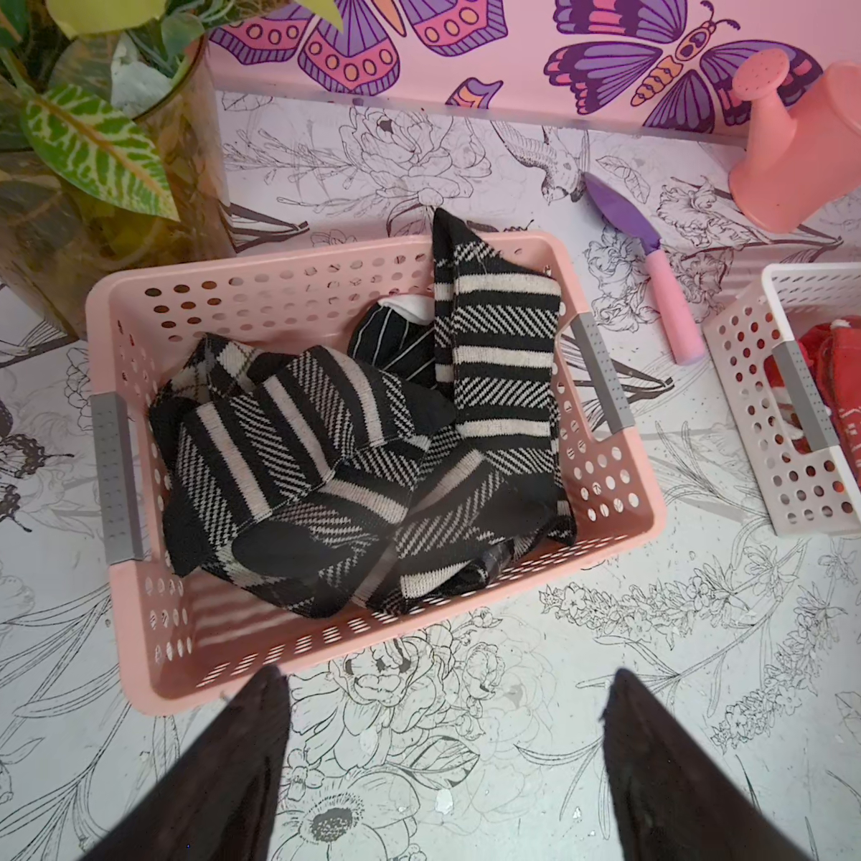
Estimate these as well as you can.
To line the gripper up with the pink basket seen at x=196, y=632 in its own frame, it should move 5.8 inches to the left and 5.6 inches down.
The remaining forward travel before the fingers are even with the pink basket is 5.5 inches.
